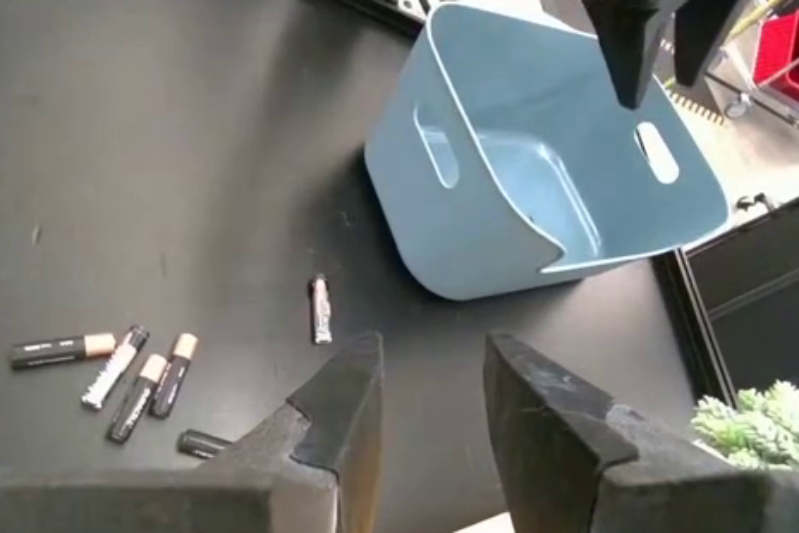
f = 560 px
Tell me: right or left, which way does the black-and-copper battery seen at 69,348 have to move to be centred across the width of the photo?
Right
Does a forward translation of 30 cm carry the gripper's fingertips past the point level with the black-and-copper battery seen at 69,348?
Yes
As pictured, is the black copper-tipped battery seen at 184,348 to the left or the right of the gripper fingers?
Left
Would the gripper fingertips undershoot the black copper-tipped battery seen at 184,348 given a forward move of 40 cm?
No
